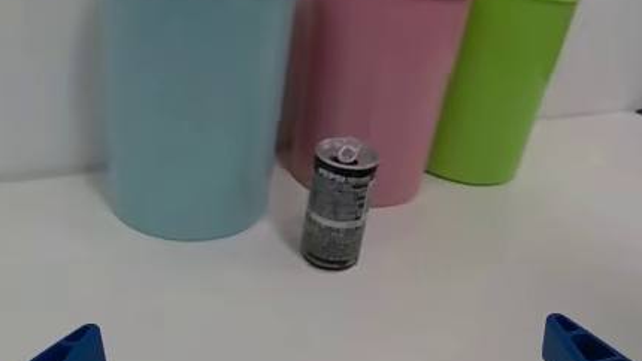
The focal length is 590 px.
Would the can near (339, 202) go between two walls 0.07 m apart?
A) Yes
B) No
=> A) Yes
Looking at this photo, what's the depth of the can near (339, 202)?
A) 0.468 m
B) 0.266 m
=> A) 0.468 m
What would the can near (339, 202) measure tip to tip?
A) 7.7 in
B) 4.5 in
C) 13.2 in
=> B) 4.5 in
